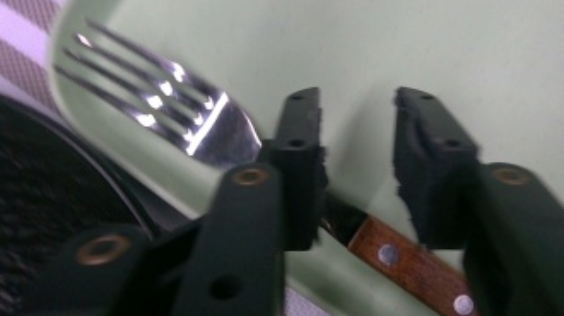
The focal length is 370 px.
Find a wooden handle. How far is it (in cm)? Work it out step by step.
Position in the image: (423, 275)
Edges: (414, 294), (438, 259)
Size in the image = √((438 - 414)² + (294 - 259)²) = 42 px
Actual size ≈ 1.3 cm
Distance = focal length · actual size / size in the image = 370 · 1.3 / 42 = 11.5 cm
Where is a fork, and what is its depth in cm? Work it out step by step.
Position in the image: (180, 106)
Edges: (144, 127), (182, 66)
Size in the image = √((182 - 144)² + (127 - 66)²) = 72 px
Actual size ≈ 2.5 cm
Distance = focal length · actual size / size in the image = 370 · 2.5 / 72 = 12.8 cm
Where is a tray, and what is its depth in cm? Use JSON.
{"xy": [530, 23], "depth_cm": 12.7}
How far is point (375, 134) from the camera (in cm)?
12.6
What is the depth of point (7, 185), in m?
0.118
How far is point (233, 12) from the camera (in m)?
0.132
